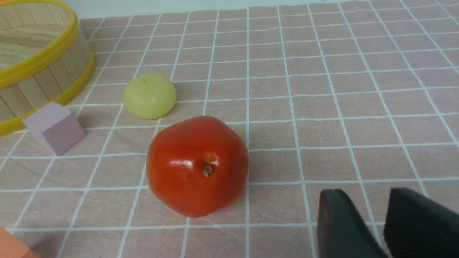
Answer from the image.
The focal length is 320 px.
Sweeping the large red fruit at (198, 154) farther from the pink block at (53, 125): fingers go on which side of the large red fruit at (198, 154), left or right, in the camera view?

Left

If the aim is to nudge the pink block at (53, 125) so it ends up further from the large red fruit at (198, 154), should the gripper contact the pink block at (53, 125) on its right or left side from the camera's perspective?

Right

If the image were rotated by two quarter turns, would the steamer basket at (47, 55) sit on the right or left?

Right

